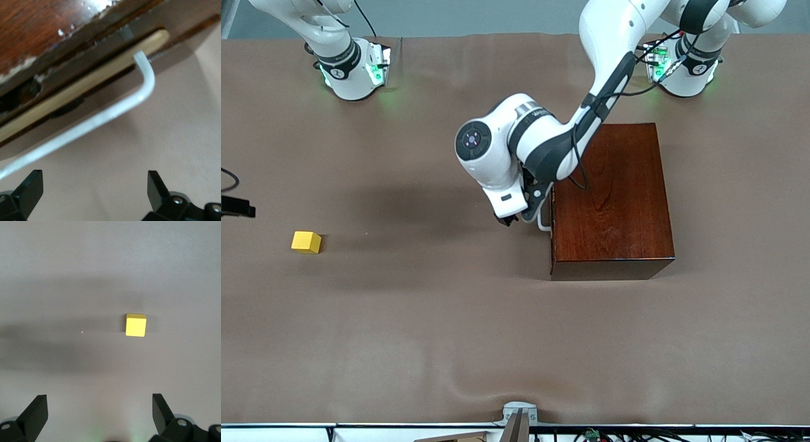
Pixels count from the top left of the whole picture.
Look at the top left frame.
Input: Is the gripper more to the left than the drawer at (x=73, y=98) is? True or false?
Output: false
